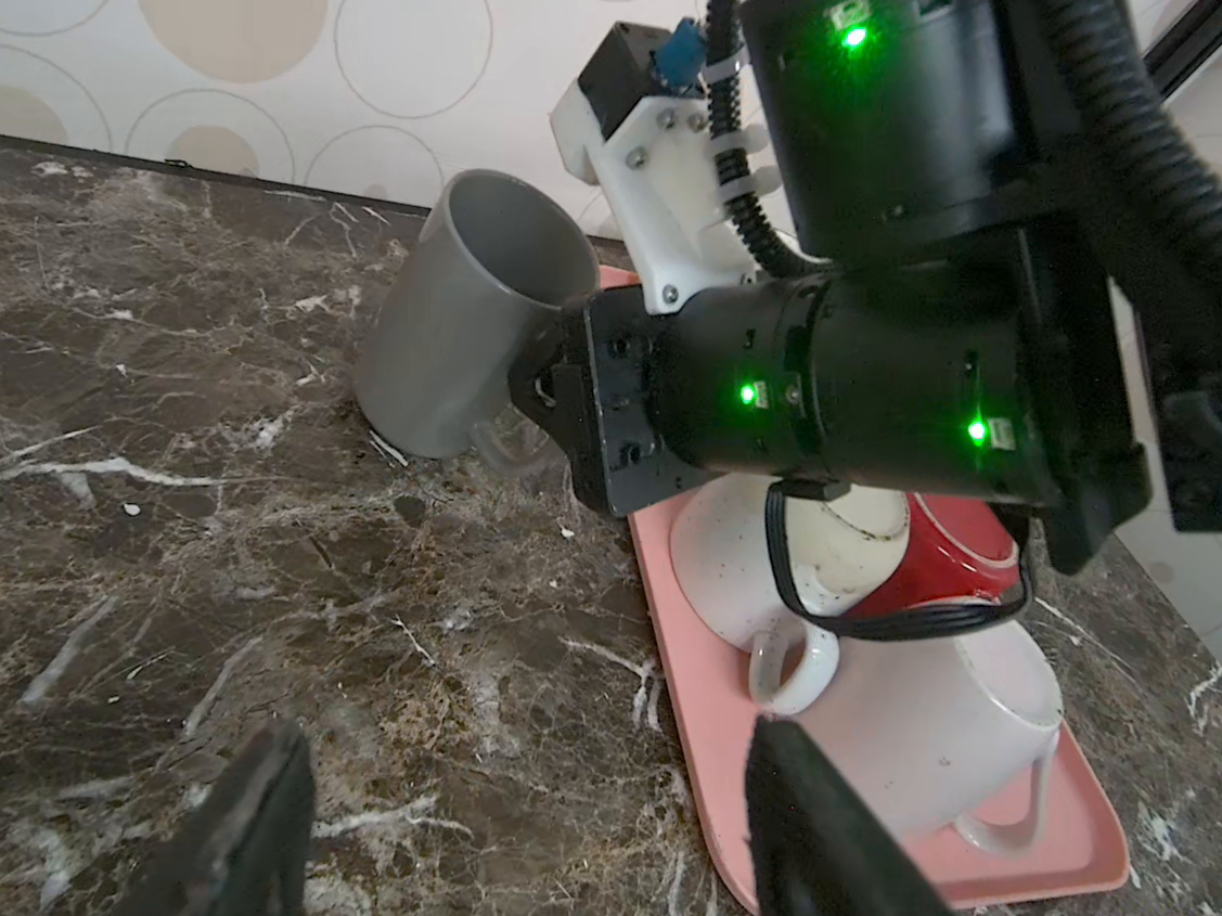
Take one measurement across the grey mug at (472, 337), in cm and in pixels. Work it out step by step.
Actual size: about 13.5 cm
Edges: (435, 458), (522, 182)
Size in the image = sqrt((522 - 435)^2 + (458 - 182)^2) = 289 px
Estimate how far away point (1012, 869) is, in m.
0.361
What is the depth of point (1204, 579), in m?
0.626
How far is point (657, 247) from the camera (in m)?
0.237
